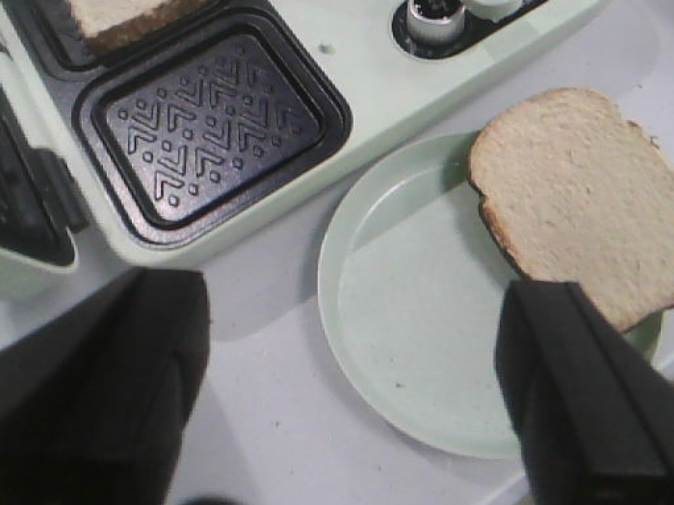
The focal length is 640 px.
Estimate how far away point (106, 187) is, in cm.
35.2
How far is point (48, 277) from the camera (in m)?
0.280
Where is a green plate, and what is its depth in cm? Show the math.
Position in the image: (414, 273)
Endpoints: (414, 143), (419, 439)
Size in the image = sqrt((419 - 414)**2 + (439 - 143)**2) = 296 px
True size ~ 16.5 cm
Depth = focal length * true size / size in the image = 640 * 16.5 / 296 = 35.7 cm
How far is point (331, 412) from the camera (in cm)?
35.0
